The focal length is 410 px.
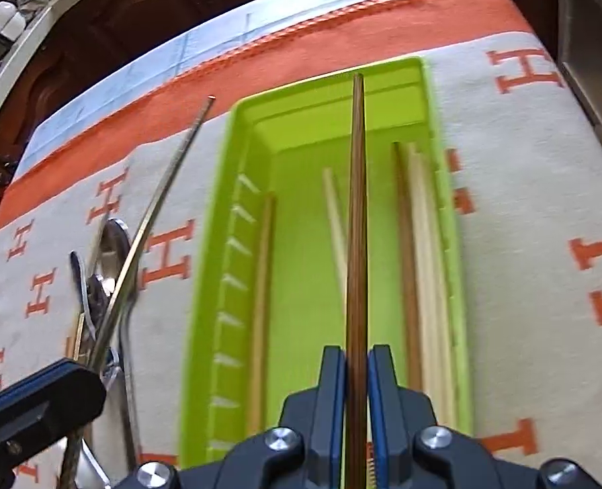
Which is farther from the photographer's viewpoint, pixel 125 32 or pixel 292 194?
pixel 125 32

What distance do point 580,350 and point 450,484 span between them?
123 mm

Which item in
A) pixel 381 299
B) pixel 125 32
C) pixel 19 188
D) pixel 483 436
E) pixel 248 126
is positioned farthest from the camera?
pixel 125 32

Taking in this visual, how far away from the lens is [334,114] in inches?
9.28

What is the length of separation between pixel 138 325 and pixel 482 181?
0.751 feet

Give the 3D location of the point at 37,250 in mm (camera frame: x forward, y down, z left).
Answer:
(366, 5, 276)

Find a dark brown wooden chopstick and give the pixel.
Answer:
(356, 205)

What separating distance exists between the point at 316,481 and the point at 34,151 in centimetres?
62.6

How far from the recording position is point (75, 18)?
0.735 meters

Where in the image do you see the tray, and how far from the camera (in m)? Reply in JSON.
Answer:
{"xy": [218, 258], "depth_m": 0.200}

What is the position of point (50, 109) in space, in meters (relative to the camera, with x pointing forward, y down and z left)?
(0.713, -0.279, 0.532)

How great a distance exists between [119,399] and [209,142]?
197 mm

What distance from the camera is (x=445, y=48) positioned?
0.255 meters

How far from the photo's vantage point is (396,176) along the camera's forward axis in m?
0.215

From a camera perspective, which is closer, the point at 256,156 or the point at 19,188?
the point at 256,156

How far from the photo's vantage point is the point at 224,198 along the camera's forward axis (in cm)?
21.2

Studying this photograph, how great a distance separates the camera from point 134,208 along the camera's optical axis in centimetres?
31.2

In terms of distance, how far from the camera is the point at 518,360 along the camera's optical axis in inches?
6.07

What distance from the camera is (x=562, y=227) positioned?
16.9 cm
